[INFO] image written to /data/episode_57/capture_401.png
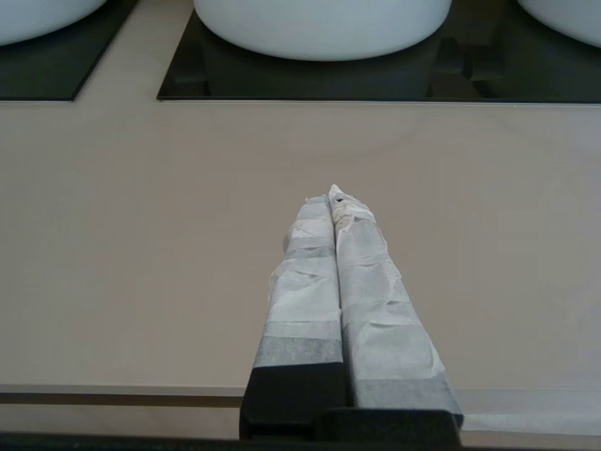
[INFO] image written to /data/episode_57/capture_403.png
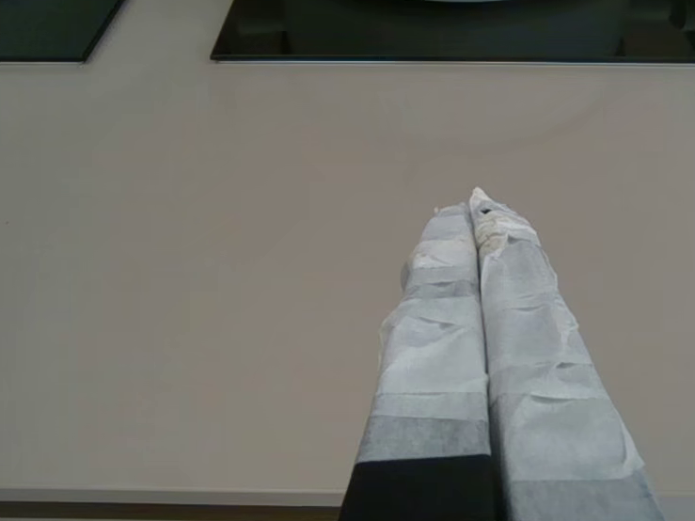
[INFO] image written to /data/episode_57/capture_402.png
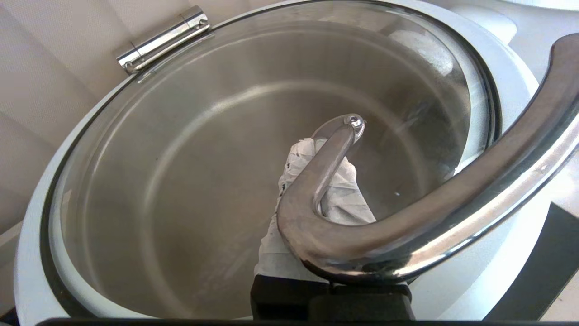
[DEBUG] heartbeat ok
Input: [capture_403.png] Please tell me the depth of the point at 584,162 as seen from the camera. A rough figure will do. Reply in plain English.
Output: The depth of the point at 584,162 is 31 centimeters.
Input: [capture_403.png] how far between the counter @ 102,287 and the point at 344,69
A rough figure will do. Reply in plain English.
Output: Between the counter @ 102,287 and the point at 344,69, the distance is 19 centimeters.
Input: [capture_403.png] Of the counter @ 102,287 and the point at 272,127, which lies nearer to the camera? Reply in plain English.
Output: Between the counter @ 102,287 and the point at 272,127, the one that comes first in depth is the counter @ 102,287.
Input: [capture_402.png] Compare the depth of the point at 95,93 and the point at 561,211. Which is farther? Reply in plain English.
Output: Out of the point at 95,93 and the point at 561,211, the one further from the camera is the point at 95,93.
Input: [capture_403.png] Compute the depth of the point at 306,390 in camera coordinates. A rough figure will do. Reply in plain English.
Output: The point at 306,390 has a depth from the camera of 25 centimeters.
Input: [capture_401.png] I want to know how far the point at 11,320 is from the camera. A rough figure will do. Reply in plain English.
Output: The camera is separated from the point at 11,320 by 25 centimeters.
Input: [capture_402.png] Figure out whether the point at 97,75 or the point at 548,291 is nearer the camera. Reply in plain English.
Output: The point at 548,291 and the point at 97,75 differ in depth, and the closer of them is the point at 548,291.
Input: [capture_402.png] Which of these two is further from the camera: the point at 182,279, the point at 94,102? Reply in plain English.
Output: Between the point at 94,102 and the point at 182,279, the one that lies farther from the camera is the point at 94,102.
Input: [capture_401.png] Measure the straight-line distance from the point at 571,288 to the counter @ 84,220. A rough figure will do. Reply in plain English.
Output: The distance separating the point at 571,288 and the counter @ 84,220 is roughly 34 centimeters.
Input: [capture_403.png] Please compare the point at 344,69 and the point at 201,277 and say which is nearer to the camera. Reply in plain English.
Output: Of the point at 344,69 and the point at 201,277, the camera is closer to the point at 201,277.
